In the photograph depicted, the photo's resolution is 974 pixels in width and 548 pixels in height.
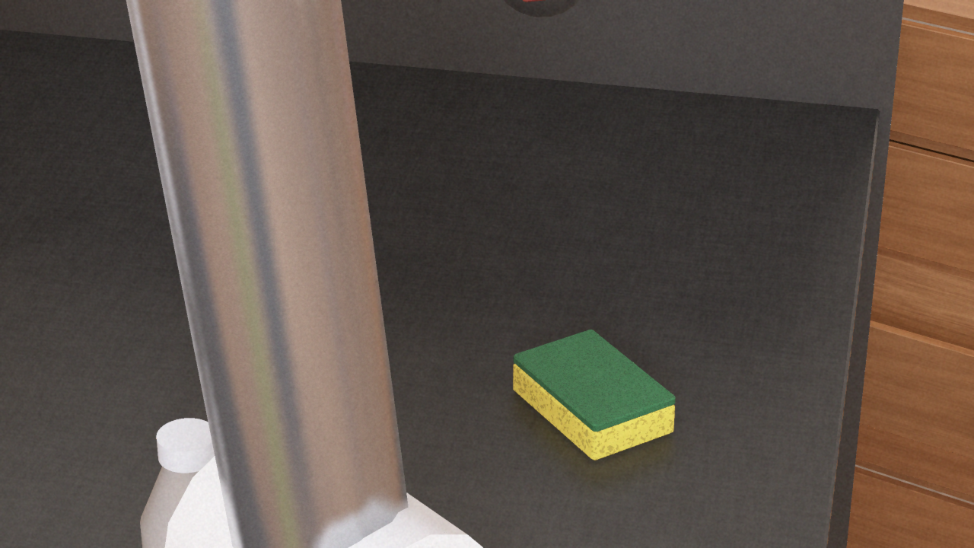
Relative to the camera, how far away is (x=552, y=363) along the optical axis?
1.455m

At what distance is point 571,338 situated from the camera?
1482mm

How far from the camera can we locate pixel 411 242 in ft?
5.414

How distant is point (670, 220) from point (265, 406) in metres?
0.834

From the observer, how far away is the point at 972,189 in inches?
95.32

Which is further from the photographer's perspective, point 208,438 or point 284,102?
point 208,438

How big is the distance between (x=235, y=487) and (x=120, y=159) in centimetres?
88.3

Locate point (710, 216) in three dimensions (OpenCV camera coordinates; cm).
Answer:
(16.9, -4.3, 168.5)

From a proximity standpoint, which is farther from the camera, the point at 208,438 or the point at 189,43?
the point at 208,438

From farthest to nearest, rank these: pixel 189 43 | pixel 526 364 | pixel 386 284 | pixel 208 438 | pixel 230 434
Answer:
pixel 386 284, pixel 526 364, pixel 208 438, pixel 230 434, pixel 189 43

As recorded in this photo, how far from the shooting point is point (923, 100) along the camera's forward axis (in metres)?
2.406

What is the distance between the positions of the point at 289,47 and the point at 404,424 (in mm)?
672

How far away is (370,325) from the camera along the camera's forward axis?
2.909ft

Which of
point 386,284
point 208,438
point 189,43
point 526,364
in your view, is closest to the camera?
point 189,43

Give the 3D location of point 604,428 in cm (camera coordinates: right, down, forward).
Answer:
(7.4, 9.7, 139.8)

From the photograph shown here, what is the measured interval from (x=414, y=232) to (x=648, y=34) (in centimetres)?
31.7

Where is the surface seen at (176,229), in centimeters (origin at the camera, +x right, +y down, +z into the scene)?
(-11.9, -1.7, 85.7)

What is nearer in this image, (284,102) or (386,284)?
(284,102)

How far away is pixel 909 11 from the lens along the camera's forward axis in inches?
93.72

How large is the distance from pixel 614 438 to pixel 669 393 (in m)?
0.048

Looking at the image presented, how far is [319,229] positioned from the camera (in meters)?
0.842

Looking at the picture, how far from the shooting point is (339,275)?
86.0cm

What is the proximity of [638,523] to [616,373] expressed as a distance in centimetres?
12.7
